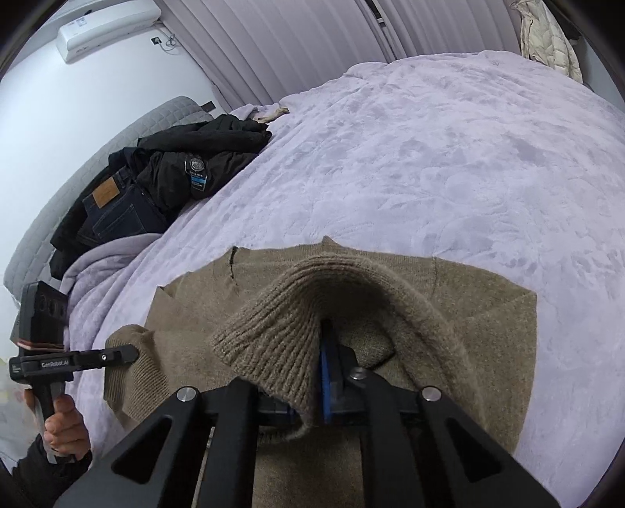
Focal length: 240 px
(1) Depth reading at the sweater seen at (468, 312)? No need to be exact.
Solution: about 12 centimeters
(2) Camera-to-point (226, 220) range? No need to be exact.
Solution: about 39 centimeters
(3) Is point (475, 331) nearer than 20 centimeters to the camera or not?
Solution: yep
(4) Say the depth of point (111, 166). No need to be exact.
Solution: about 51 centimeters
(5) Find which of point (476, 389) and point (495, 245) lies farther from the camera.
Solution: point (495, 245)
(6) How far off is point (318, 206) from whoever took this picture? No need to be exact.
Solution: about 28 centimeters
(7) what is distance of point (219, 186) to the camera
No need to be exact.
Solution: about 53 centimeters
